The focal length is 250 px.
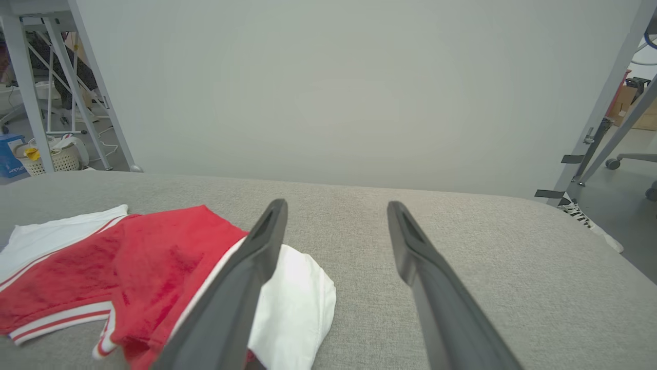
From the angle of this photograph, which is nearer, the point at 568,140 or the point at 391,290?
the point at 391,290

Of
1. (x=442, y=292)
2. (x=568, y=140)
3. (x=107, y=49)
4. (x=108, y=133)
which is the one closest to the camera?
(x=442, y=292)

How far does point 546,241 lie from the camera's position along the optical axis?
12.30 inches

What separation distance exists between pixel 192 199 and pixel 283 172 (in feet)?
0.981

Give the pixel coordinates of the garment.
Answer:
[138, 262]

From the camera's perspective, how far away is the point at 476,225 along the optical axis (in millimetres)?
333

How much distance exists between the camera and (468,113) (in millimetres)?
500

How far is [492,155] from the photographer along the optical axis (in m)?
0.530

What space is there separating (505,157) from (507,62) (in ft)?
0.624

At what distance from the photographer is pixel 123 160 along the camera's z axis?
132.5 cm

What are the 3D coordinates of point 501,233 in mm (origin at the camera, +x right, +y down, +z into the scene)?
(225, 64, 321)

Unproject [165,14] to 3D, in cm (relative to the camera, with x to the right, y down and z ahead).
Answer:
(-34.3, -35.9, 51.8)

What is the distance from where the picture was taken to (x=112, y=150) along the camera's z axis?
142.6 cm

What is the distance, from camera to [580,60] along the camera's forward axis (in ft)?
1.381

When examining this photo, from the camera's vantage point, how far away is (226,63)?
1.788ft

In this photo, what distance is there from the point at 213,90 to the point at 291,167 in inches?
9.97

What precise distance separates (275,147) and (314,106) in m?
0.145

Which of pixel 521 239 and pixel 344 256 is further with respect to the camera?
pixel 521 239
